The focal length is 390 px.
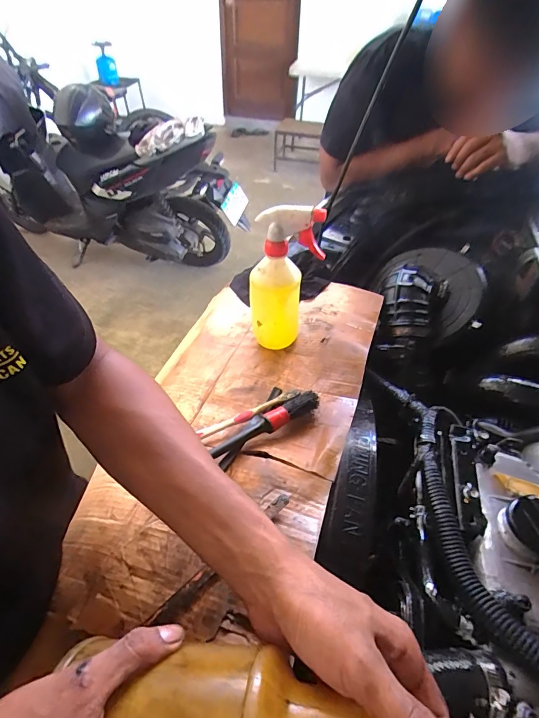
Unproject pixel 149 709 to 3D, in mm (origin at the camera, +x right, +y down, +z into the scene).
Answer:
(-73, 214, 237)

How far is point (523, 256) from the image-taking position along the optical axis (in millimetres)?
725

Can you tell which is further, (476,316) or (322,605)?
(476,316)

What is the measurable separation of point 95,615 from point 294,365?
373 mm

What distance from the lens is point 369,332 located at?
0.615 metres

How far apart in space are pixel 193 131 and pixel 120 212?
62.0 cm

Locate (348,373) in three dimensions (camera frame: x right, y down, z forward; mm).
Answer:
(113, 21, 554)

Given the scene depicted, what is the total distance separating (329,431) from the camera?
0.484 metres

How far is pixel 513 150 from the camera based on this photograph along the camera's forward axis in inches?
30.00

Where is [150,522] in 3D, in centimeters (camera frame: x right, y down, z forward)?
(-12.5, 17.1, 40.6)

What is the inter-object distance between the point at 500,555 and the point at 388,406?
22.3 centimetres

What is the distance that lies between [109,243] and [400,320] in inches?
85.29

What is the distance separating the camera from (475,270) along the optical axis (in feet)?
2.494

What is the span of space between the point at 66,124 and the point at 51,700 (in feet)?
7.790

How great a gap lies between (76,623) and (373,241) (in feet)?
2.523

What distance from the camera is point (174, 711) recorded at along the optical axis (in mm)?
234

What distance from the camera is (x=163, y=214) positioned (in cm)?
208.2

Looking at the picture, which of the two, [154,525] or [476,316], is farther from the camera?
[476,316]

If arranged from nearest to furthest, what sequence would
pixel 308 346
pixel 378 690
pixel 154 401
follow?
pixel 378 690 < pixel 154 401 < pixel 308 346

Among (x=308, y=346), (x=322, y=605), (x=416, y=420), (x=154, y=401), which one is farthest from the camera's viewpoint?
(x=308, y=346)

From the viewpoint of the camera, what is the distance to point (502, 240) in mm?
818

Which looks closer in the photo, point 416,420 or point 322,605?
point 322,605

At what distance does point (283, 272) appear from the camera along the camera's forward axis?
51.6 centimetres
